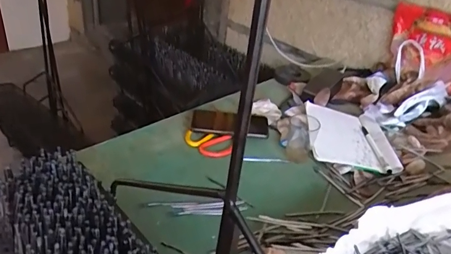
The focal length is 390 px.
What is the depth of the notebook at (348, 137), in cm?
82.1
